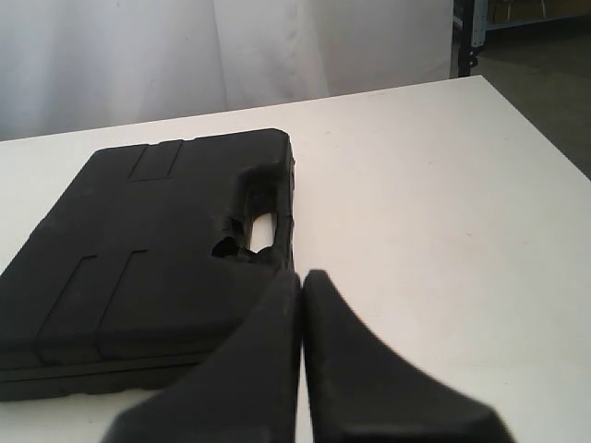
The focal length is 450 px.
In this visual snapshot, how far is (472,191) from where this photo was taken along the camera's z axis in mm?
436

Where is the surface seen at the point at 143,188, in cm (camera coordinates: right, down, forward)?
(-13.8, -1.3, 41.8)

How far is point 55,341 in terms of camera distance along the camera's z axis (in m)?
0.284

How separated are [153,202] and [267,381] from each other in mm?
351

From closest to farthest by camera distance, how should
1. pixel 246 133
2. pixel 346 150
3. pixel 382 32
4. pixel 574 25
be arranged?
pixel 246 133 → pixel 346 150 → pixel 382 32 → pixel 574 25

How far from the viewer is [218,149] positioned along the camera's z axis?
46.5 centimetres

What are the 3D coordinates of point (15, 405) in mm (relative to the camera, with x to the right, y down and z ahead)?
(-188, 137, 309)

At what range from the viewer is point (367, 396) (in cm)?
6.1

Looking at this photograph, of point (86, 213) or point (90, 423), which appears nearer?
point (90, 423)

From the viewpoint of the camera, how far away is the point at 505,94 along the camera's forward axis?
2.001m

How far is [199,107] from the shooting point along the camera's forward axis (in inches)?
31.68

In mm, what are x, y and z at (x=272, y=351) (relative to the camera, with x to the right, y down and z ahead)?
(-4, 25, 77)

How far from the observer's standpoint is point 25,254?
1.169 feet

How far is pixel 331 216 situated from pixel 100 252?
20.5 cm

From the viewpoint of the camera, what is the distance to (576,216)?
15.33 inches

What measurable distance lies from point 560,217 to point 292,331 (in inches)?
14.96

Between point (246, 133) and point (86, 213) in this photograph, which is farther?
point (246, 133)

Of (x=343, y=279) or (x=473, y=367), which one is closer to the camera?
(x=473, y=367)

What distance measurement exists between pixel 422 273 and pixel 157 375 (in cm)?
20.6

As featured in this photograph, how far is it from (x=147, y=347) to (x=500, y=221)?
0.991 feet

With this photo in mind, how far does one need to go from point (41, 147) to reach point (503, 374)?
2.122 ft

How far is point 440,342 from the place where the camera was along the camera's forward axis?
1.004ft

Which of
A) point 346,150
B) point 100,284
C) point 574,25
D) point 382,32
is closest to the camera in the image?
point 100,284
